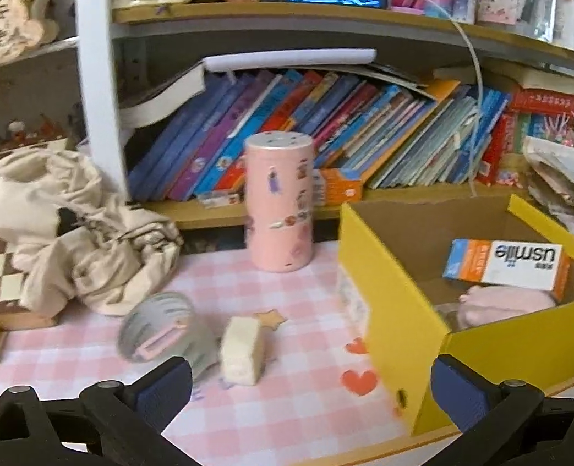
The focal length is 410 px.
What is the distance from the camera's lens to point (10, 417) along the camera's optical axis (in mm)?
73

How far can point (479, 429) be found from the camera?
7.0 centimetres

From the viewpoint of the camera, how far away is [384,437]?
0.307 m

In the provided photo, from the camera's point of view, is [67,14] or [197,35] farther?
[197,35]

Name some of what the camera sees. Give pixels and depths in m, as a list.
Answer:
- pink canister (278, 204): 0.486 m
- pale block (242, 349): 0.349 m
- table (53, 377): 0.356 m

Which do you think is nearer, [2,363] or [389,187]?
[2,363]

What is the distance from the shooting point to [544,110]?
0.677m

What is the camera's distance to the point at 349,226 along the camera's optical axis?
1.383 feet

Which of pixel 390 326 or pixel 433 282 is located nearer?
pixel 390 326

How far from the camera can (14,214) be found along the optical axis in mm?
384

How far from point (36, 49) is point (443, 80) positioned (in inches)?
25.36

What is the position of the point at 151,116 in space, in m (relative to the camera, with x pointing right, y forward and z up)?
(-0.184, 0.520, 0.158)

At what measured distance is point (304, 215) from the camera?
0.505m

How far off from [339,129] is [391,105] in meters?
0.093

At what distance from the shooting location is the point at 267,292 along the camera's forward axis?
1.615ft

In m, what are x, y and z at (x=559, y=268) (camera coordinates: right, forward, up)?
(0.285, 0.361, -0.033)

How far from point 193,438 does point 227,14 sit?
46.9 centimetres

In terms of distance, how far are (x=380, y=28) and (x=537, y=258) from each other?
43.2 centimetres
